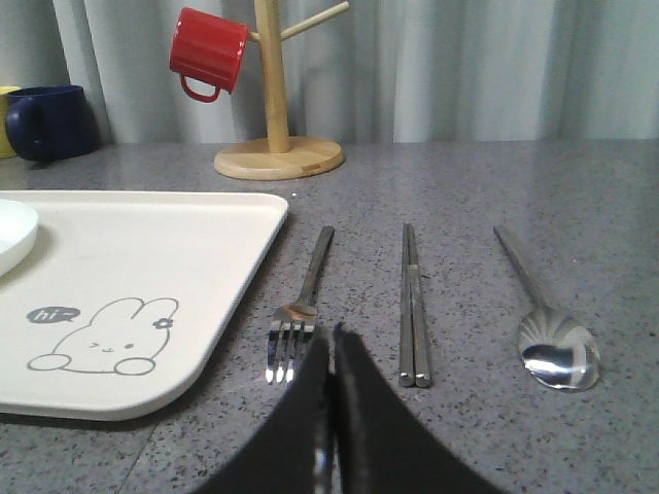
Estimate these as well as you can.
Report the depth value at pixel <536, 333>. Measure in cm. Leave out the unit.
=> 27.1
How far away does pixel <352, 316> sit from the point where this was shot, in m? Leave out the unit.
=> 0.294
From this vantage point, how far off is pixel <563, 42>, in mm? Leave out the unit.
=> 586
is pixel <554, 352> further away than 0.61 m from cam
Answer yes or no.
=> no
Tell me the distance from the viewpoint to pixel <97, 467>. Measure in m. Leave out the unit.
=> 0.204
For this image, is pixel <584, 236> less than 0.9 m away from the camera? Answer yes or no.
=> yes
